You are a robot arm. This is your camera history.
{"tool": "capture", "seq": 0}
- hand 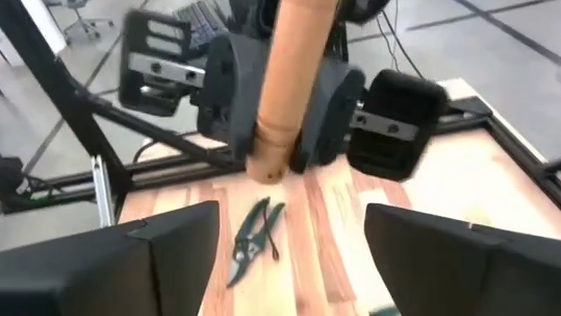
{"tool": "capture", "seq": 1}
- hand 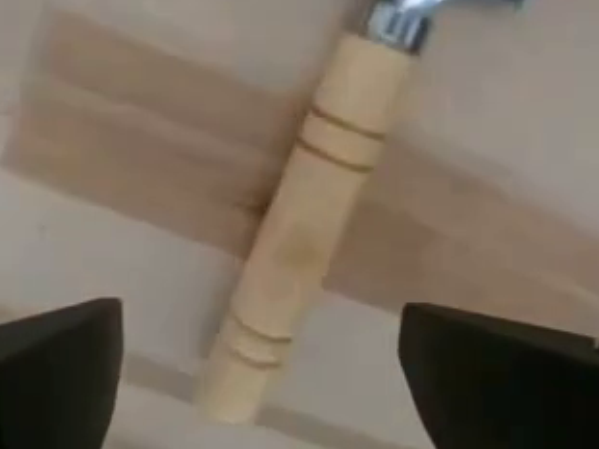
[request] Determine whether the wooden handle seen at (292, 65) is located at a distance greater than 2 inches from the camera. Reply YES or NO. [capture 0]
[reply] YES
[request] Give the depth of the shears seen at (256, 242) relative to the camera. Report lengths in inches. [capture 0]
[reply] 21.2 inches
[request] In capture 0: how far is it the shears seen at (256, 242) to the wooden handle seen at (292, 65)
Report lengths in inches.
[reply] 18.3 inches
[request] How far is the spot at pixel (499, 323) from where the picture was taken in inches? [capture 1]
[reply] 3.8 inches
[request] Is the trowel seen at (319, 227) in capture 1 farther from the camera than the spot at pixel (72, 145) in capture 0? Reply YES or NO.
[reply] NO
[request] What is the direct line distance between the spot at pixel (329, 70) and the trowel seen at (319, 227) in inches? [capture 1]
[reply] 1.3 inches
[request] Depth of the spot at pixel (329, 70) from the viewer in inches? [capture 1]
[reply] 5.2 inches
